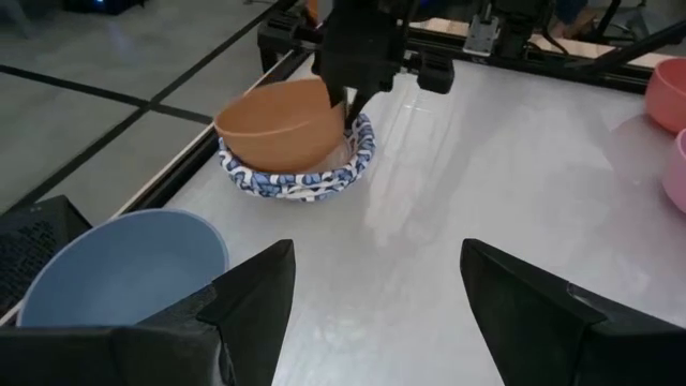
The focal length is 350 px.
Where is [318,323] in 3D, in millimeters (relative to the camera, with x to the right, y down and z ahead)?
(-26, 121, 330)

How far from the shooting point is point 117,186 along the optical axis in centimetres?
150.8

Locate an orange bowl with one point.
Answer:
[278,122]

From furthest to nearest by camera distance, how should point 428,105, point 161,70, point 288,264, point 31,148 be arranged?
point 161,70 > point 31,148 > point 428,105 > point 288,264

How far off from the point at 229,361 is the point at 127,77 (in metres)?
2.651

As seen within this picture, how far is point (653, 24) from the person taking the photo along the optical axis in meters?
2.413

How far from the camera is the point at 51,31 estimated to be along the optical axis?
2.596m

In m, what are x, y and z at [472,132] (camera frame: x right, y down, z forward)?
(0.198, -0.101, 0.547)

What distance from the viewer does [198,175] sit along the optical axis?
0.468 metres

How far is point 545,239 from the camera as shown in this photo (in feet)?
1.326

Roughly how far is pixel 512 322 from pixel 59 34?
139.41 inches

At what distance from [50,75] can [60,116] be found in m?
0.540

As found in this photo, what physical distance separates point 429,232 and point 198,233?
0.825ft

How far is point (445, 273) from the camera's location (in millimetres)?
371

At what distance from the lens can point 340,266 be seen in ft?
1.228

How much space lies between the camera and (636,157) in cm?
51.0

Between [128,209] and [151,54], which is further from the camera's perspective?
[151,54]

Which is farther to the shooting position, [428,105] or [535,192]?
[428,105]
